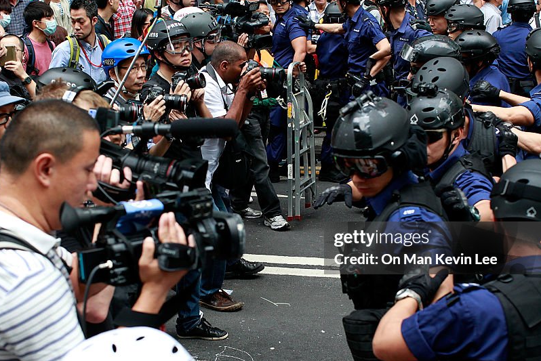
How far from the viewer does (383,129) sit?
10.4 feet

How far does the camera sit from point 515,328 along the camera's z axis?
8.57 feet

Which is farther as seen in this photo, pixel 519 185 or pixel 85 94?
pixel 85 94

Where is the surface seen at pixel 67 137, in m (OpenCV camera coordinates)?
(-0.66, -0.14, 2.38)

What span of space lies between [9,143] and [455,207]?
6.30 ft

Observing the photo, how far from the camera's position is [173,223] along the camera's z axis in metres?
2.31

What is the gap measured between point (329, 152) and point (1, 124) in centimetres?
674

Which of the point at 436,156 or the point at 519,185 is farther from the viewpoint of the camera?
the point at 436,156

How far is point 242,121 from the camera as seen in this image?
6533 millimetres

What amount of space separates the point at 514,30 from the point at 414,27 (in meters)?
1.46

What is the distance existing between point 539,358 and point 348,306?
145 inches

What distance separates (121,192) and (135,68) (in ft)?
12.0

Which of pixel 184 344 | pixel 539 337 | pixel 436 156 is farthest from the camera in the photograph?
pixel 184 344

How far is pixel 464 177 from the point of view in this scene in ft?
13.0

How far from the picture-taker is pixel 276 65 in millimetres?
10078

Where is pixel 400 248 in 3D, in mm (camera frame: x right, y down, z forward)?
(526, 277, 3001)

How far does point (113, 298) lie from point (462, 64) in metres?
4.03

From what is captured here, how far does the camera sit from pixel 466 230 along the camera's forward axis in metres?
3.46

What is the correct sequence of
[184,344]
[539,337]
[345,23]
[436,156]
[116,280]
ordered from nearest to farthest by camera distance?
[116,280] → [539,337] → [436,156] → [184,344] → [345,23]

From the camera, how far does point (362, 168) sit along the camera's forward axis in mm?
3227

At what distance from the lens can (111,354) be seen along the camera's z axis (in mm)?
2094

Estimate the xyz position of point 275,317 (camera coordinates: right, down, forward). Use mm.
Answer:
(42, 1135, 6099)

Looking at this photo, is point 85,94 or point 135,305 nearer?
point 135,305
